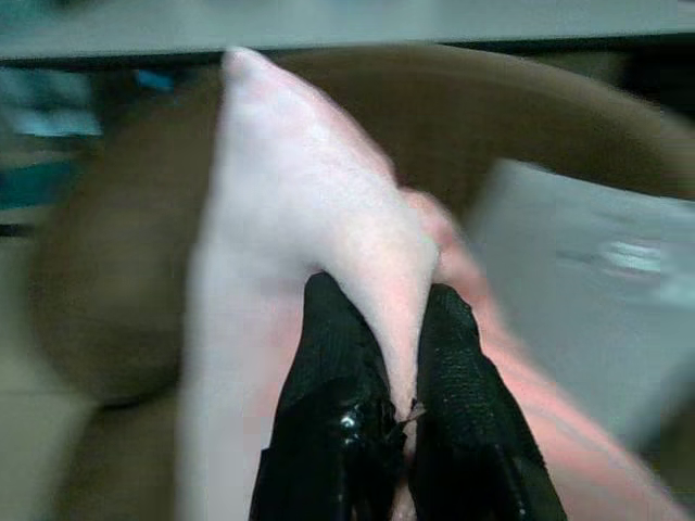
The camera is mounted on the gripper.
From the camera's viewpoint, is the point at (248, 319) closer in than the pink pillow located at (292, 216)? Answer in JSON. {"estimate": false}
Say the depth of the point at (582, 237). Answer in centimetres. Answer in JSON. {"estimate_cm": 39.7}
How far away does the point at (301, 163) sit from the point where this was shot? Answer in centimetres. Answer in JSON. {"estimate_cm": 11.9}
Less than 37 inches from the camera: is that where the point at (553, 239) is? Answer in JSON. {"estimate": true}
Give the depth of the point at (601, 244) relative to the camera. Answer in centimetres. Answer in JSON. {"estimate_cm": 38.5}
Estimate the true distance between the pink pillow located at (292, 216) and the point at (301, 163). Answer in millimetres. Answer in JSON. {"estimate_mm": 21}
